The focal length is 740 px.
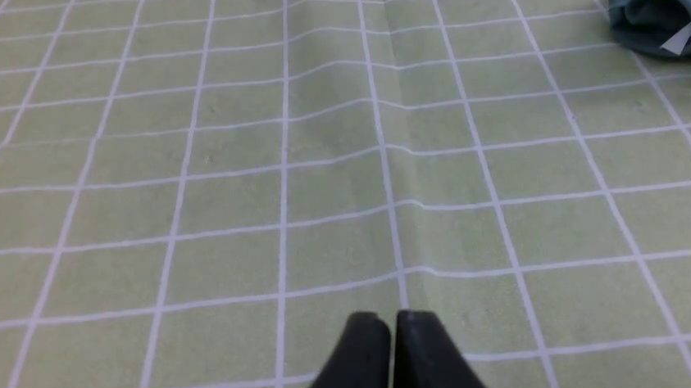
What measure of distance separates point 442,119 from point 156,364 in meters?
0.180

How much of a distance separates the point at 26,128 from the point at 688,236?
1.060ft

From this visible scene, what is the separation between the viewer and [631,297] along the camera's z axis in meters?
0.275

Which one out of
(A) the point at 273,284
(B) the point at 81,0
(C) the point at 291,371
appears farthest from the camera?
(B) the point at 81,0

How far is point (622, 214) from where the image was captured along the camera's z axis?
1.007ft

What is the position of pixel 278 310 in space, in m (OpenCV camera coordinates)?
(-0.026, 0.045, 0.288)

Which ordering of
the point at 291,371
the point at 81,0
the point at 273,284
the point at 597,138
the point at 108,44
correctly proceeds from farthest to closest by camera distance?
the point at 81,0 → the point at 108,44 → the point at 597,138 → the point at 273,284 → the point at 291,371

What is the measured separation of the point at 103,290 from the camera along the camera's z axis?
30.4 centimetres

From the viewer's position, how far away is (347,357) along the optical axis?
0.098 meters

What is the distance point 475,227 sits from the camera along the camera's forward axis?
310 millimetres

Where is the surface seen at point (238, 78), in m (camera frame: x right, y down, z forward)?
(-0.059, -0.064, 0.413)

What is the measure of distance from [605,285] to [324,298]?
108mm

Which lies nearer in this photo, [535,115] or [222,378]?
[222,378]

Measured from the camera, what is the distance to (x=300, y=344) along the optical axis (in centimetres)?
27.5

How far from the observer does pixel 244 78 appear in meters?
0.414

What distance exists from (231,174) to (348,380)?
267mm

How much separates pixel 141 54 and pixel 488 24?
0.674 feet

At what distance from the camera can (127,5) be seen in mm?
489

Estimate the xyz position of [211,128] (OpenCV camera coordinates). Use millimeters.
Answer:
(-68, -33, 380)

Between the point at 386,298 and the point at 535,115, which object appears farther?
the point at 535,115

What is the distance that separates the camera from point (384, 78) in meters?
0.396

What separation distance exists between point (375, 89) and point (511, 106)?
7.1 centimetres

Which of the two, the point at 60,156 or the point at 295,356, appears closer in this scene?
the point at 295,356
